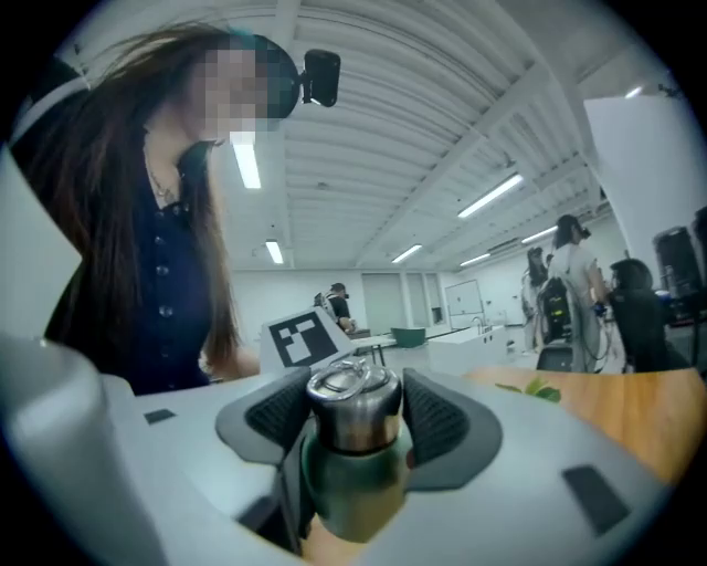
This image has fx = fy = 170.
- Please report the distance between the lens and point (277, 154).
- approximately 147 centimeters
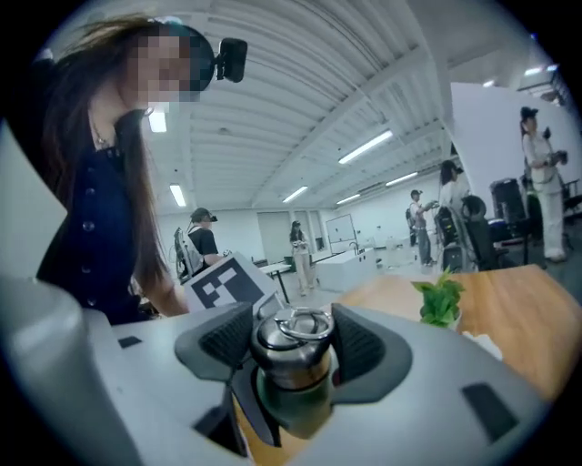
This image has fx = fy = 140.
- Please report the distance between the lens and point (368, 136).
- approximately 231 centimeters
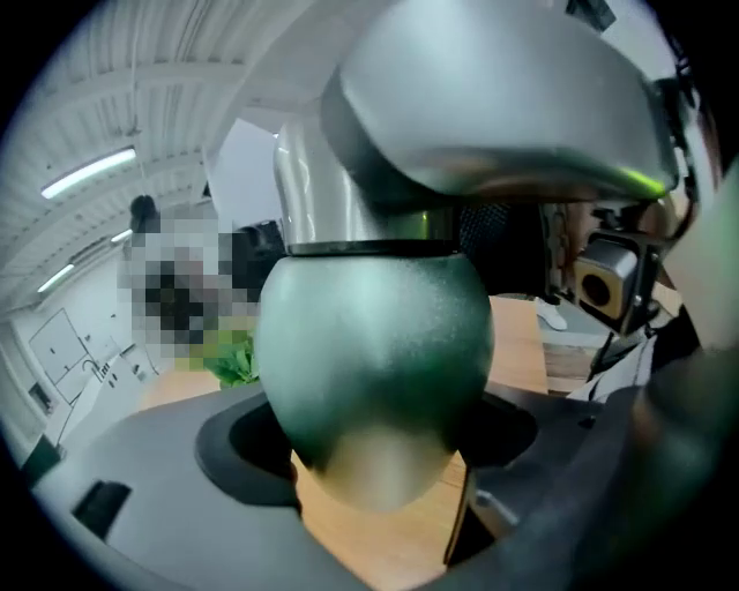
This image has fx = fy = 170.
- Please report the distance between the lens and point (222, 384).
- approximately 22 centimeters
